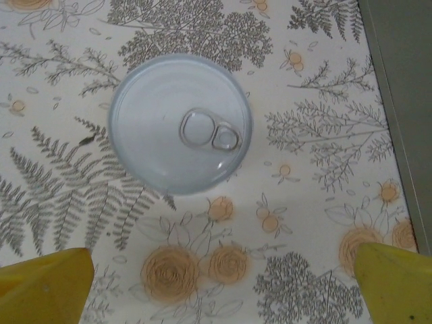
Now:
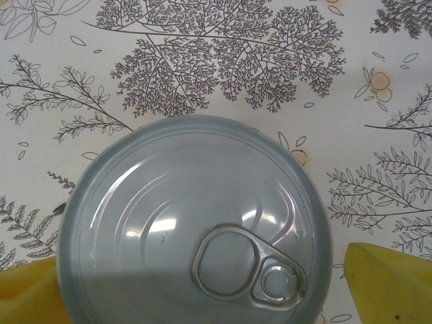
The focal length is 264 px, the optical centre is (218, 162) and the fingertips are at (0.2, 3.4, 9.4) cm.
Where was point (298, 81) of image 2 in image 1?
[242, 58]
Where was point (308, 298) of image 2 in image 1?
[242, 149]
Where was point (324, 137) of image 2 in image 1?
[261, 92]
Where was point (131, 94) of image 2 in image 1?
[132, 66]
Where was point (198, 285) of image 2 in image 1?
[183, 139]
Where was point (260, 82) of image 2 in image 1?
[218, 58]
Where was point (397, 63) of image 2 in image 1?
[305, 47]
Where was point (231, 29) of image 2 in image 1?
[198, 25]
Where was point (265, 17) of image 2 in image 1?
[220, 18]
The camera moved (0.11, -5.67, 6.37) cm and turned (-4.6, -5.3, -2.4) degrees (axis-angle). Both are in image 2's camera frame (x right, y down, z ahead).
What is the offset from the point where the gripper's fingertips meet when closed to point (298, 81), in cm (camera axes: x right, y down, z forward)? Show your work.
Match in image 1: (242, 58)
Lens distortion: small
With the camera's turn undone = (242, 58) rotated by (4.6, 5.3, 2.4) degrees = (273, 33)
Parallax in y = 33 - 81 = -48 px
Pixels from centre = 33 - 162 = -129 px
Depth = (focal length * move down - pixels from centre * move ahead) / parallax = (264 * (-5.67) - (-129) * 6.37) / (-48) = (-1496.88 - (-821.73)) / (-48) = -675.15 / (-48) = 14.1 cm
Right of the camera = (x - centre x) * depth / focal length = (298 - 218) * 14.1 / 264 = 4.3 cm
Down from the camera = (y - centre y) * depth / focal length = (81 - 162) * 14.1 / 264 = -4.3 cm
Offset = (right, down, depth) - fingertips = (4.3, -4.3, 14.1) - (0.2, 3.4, 9.4) = (4.1, -7.7, 4.7) cm
If I closed now, would that point be between the fingertips? no
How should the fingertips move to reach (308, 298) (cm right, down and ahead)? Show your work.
Match in image 1: (242, 149)
Lens distortion: small
With the camera's turn undone = (242, 149) rotated by (4.6, 5.3, 2.4) degrees = (268, 129)
Parallax in y = 129 - 298 = -169 px
Pixels from centre = 129 - 162 = -33 px
Depth = (focal length * move down - pixels from centre * move ahead) / parallax = (264 * (-5.67) - (-33) * 6.37) / (-169) = (-1496.88 - (-210.21)) / (-169) = -1286.67 / (-169) = 7.6 cm
Right of the camera = (x - centre x) * depth / focal length = (308 - 218) * 7.6 / 264 = 2.6 cm
Down from the camera = (y - centre y) * depth / focal length = (298 - 162) * 7.6 / 264 = 3.9 cm
Offset = (right, down, depth) - fingertips = (2.6, 3.9, 7.6) - (0.2, 3.4, 9.4) = (2.4, 0.5, -1.8) cm
If I closed now, would that point be between the fingertips? maybe
